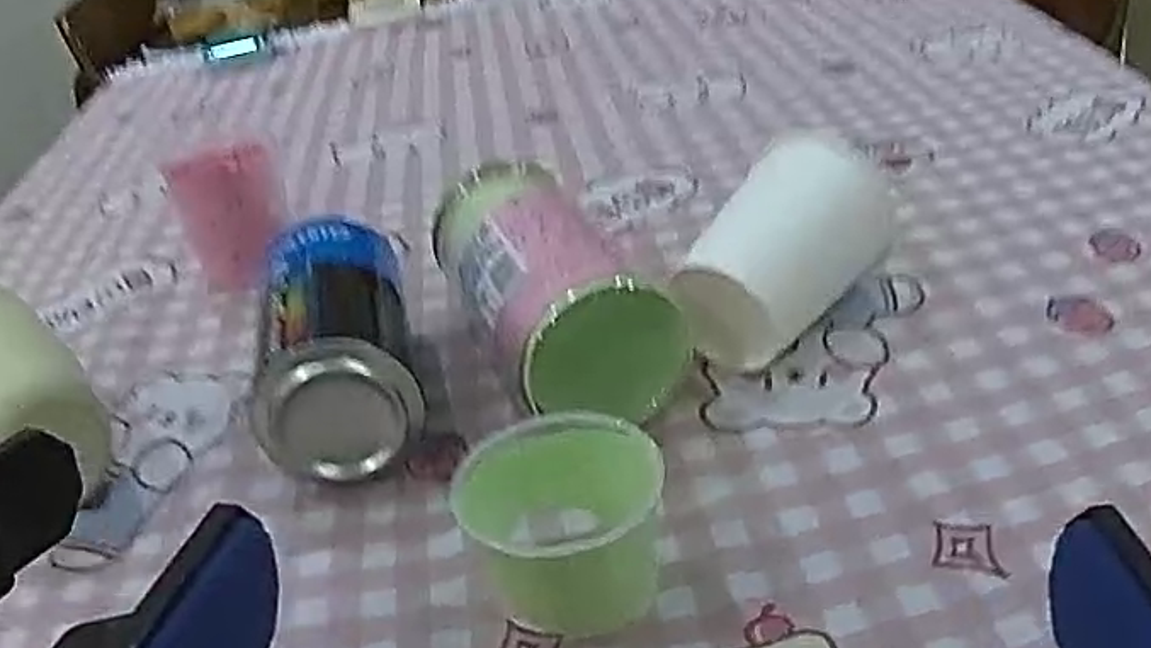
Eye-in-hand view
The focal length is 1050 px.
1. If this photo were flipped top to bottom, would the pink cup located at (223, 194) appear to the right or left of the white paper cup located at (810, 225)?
Left
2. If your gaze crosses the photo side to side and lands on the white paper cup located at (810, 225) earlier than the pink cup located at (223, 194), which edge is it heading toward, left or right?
Left
